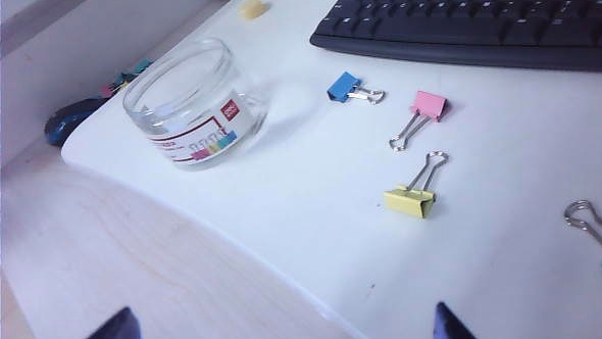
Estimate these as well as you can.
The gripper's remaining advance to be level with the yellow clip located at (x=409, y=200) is 5.5 in.
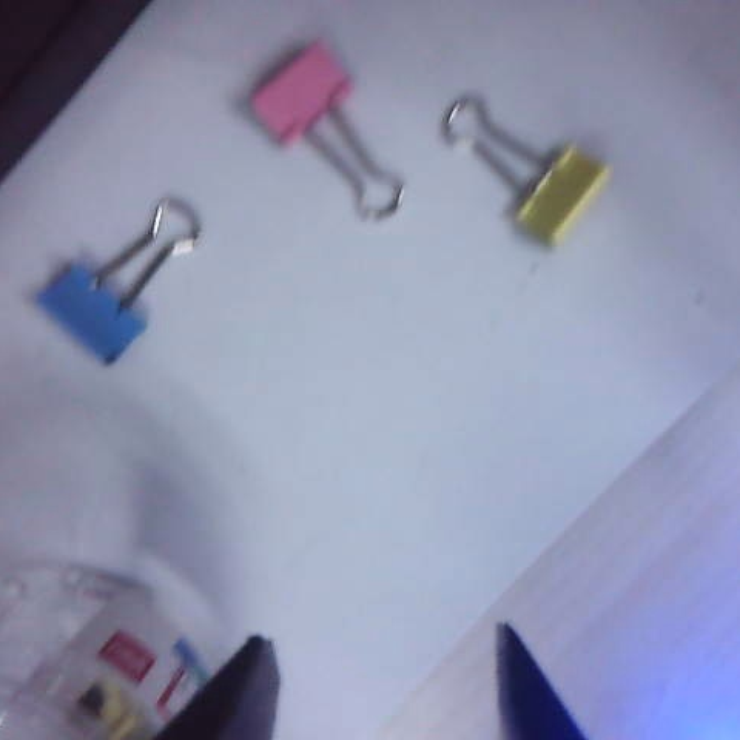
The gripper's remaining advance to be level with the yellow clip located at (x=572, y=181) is 5.5 in.
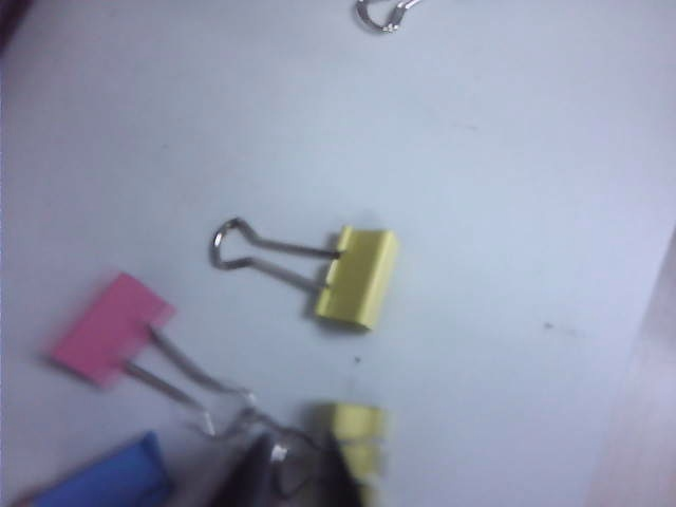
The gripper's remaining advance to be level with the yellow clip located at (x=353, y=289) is 1.5 in.
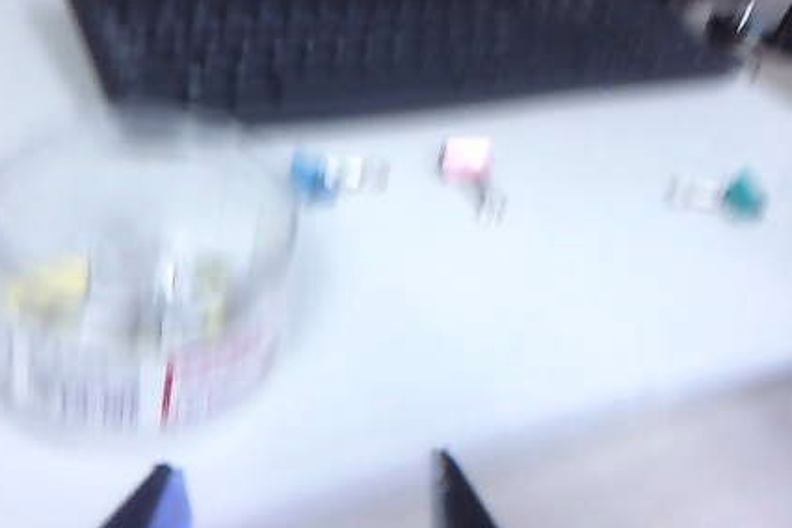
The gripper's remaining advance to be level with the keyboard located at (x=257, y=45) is 14.5 in.
